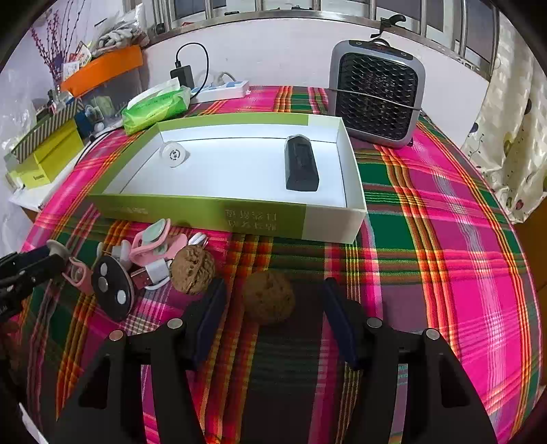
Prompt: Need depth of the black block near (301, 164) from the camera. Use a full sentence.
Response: In this image, the depth of the black block near (301, 164) is roughly 0.168 m.

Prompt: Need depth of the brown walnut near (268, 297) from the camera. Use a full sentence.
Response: In this image, the depth of the brown walnut near (268, 297) is roughly 0.102 m.

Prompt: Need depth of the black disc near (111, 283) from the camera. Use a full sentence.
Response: In this image, the depth of the black disc near (111, 283) is roughly 0.108 m.

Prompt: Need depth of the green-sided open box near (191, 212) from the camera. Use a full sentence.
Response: In this image, the depth of the green-sided open box near (191, 212) is roughly 0.139 m.

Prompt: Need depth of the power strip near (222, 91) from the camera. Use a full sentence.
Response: In this image, the depth of the power strip near (222, 91) is roughly 0.360 m.

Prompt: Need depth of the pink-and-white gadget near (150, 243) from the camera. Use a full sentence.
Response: In this image, the depth of the pink-and-white gadget near (150, 243) is roughly 0.119 m.

